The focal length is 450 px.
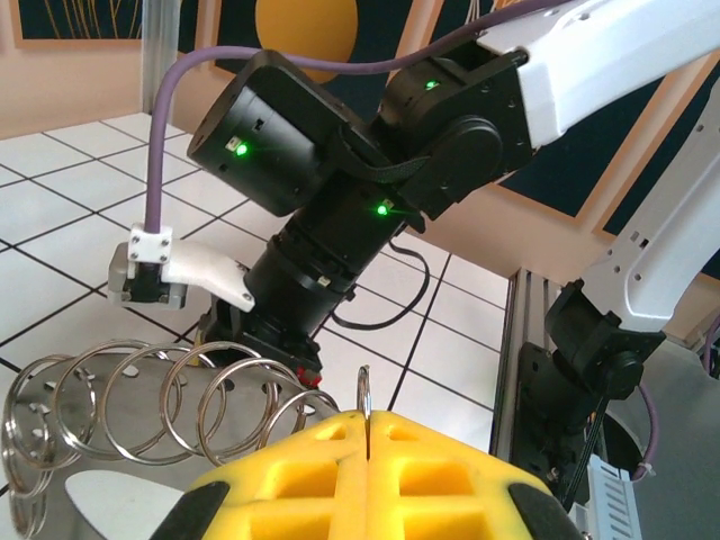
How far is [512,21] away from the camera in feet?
0.778

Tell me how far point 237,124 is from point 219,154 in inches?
0.70

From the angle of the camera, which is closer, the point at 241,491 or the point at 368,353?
the point at 241,491

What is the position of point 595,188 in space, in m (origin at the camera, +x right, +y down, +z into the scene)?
(0.351, -0.124, 0.652)

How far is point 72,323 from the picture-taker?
1.259 ft

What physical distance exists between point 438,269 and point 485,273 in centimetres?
8.4

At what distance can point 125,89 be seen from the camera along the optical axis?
2.545 ft

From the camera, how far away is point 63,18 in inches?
24.57

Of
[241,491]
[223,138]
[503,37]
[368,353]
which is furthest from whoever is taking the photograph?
[368,353]

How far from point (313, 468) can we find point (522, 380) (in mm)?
464

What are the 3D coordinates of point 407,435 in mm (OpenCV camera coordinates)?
(9, 29, 79)

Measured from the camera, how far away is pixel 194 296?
0.455 metres

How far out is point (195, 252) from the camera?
255 millimetres

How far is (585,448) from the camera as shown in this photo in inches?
16.69

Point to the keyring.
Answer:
(366, 388)

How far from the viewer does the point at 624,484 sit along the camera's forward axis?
16.65 inches

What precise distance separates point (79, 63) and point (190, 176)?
253mm

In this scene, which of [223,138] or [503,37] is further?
[503,37]
